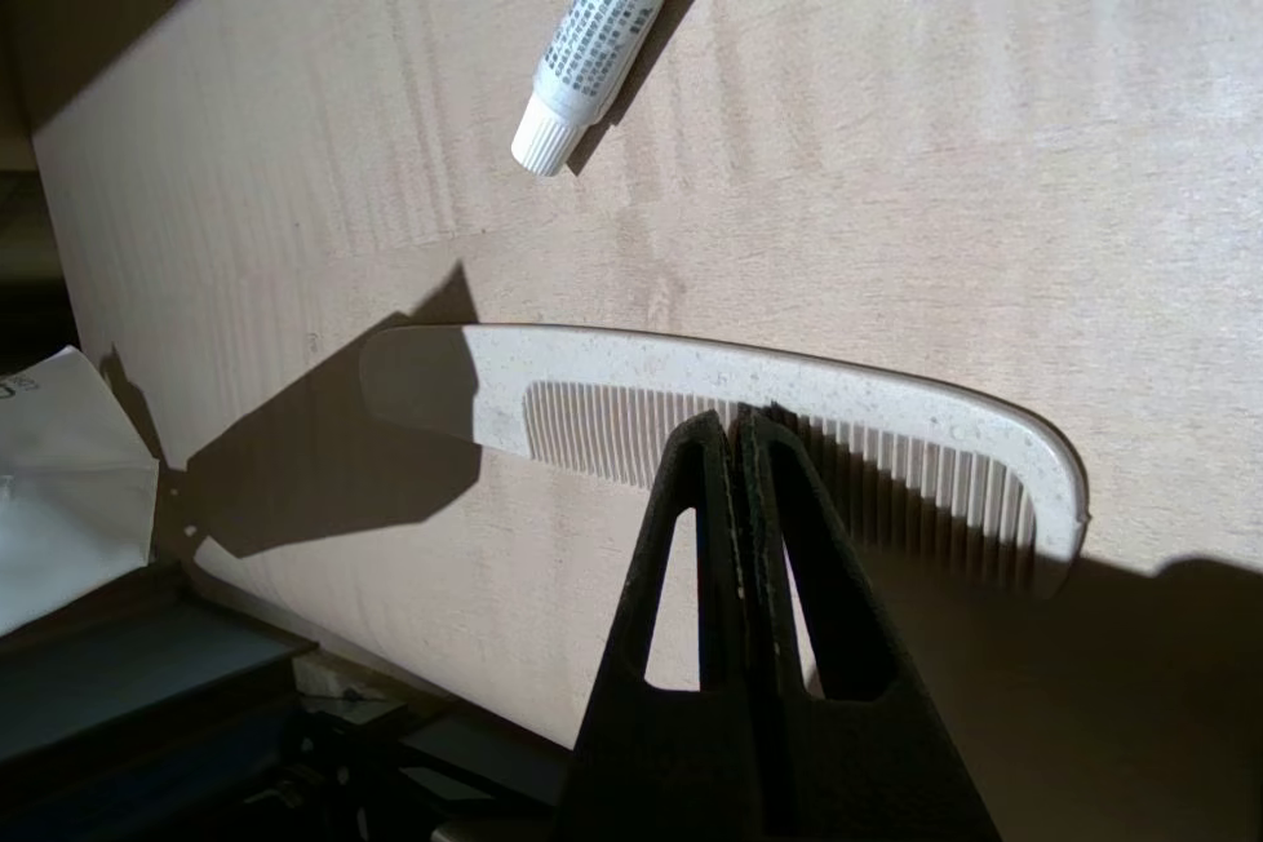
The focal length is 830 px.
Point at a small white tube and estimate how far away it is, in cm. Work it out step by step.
Position in the image: (549, 124)
Endpoints: (543, 59), (615, 95)
Apparent size = √((615 − 543)² + (95 − 59)²) = 80 px
Real size ≈ 1.2 cm
Depth = focal length × real size / apparent size = 830 × 1.2 / 80 = 12.4 cm
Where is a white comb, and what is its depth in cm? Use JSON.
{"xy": [951, 473], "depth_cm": 10.9}
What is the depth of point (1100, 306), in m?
0.092
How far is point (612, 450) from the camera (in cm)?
15.3
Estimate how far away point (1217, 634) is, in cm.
9.2
